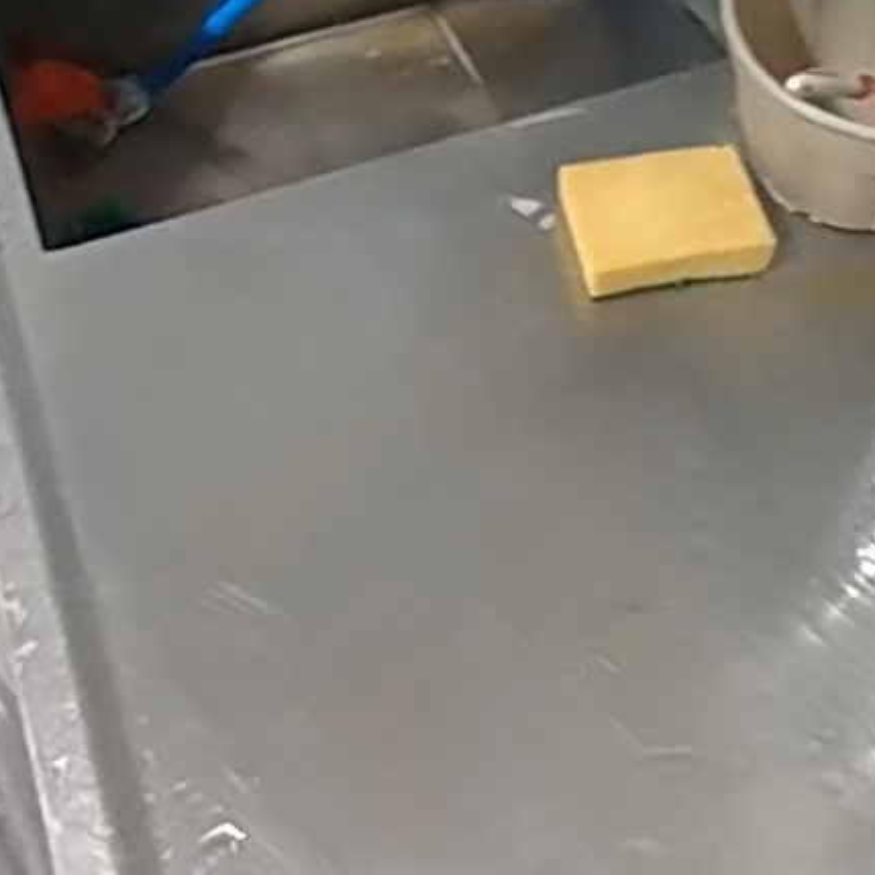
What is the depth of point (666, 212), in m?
0.66
